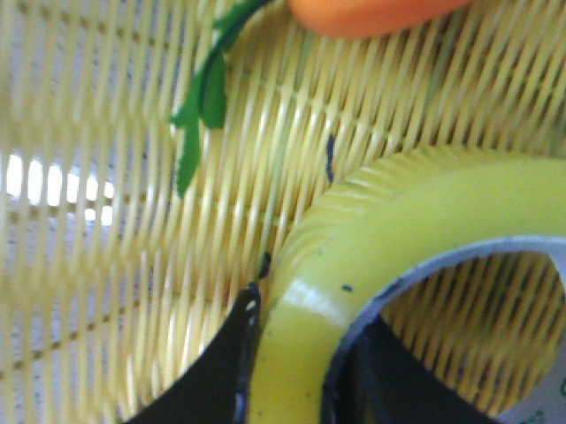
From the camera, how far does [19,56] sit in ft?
0.313

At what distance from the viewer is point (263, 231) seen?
151mm

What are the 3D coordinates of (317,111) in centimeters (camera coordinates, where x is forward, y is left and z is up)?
(14.4, -1.0, 3.0)

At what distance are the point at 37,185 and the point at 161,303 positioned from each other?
0.063 m

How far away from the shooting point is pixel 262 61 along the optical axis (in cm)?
14.0

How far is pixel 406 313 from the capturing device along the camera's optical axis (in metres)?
0.160

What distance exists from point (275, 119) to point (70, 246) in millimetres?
72

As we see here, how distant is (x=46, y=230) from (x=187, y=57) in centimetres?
6.3

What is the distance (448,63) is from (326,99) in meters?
0.042

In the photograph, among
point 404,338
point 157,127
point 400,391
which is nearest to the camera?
point 400,391

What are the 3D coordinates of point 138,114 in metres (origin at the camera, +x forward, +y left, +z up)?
(0.128, 0.043, 0.026)

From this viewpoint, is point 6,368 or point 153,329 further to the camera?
point 153,329

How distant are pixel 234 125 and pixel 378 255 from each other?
0.248ft

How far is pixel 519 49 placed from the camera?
14.4 cm

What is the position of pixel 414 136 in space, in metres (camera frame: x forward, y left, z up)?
(0.147, -0.043, 0.023)

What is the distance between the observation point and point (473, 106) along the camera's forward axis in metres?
0.148

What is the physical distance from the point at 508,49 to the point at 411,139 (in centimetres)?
4.2

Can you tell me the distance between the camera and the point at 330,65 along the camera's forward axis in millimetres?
142

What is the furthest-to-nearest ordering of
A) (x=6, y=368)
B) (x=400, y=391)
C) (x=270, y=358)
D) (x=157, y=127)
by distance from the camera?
(x=157, y=127) → (x=6, y=368) → (x=270, y=358) → (x=400, y=391)

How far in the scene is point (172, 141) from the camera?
5.42 inches

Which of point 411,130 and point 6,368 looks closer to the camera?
point 6,368

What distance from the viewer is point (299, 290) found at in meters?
0.089

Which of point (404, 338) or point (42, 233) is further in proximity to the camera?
point (404, 338)
